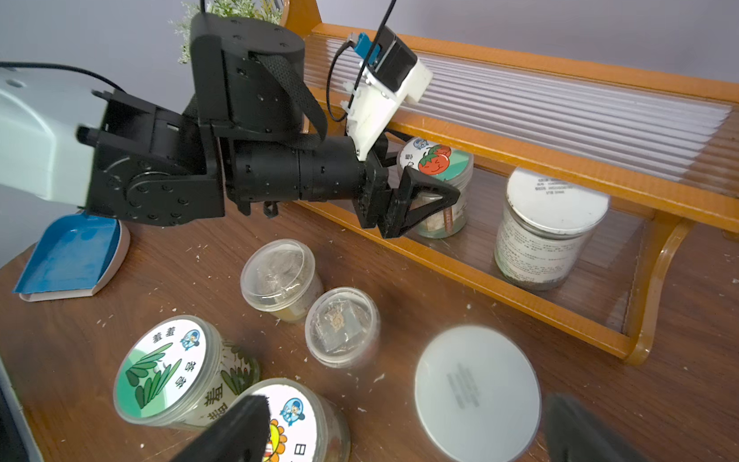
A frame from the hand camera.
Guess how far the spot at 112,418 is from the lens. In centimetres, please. around 34.8 centimetres
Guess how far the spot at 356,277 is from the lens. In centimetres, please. around 38.9 centimetres
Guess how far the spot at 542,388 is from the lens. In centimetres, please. around 27.2 centimetres
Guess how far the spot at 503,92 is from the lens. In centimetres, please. around 29.1 centimetres
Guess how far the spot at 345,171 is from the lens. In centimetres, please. around 28.1 centimetres
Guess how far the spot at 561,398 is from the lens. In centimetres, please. around 7.9 centimetres
